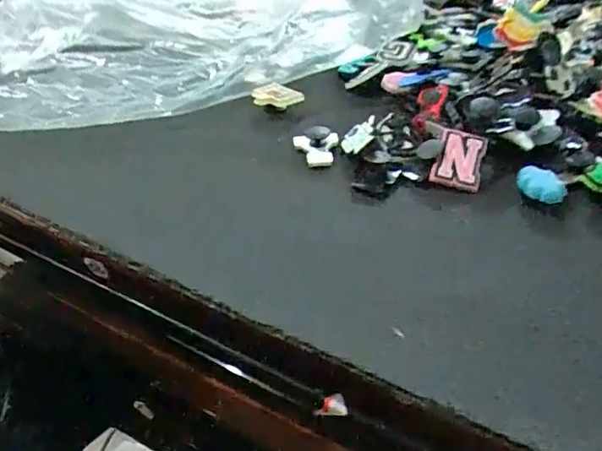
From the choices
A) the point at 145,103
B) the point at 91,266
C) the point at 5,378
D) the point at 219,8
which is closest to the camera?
the point at 91,266

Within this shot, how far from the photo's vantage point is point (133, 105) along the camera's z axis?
30.8 centimetres

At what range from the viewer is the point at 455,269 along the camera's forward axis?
0.807 ft

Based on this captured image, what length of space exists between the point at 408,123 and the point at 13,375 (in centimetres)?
42.3

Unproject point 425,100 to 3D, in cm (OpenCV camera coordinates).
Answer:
(6.0, -6.1, 26.3)

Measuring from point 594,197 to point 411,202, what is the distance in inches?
2.73

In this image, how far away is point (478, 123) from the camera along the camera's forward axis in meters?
0.234

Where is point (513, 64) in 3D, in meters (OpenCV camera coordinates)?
(0.105, -0.079, 0.268)

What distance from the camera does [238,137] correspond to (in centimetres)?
27.3

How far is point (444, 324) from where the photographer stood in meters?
0.271

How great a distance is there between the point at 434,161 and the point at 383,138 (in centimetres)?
2.6

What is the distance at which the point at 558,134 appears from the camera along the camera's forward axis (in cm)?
22.8

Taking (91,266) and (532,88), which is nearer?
(91,266)

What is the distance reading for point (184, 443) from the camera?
20.26 inches

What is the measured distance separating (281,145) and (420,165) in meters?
0.068

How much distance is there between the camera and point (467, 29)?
328mm

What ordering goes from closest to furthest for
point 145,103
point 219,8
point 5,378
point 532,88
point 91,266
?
point 91,266
point 532,88
point 145,103
point 219,8
point 5,378

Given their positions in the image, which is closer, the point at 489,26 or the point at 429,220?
the point at 429,220

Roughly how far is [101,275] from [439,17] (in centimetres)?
25.4

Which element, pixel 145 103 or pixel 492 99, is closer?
pixel 492 99

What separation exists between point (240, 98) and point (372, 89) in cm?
7.2

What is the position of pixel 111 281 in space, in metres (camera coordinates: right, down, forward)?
(-0.076, 0.022, 0.217)

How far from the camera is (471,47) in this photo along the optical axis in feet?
1.037
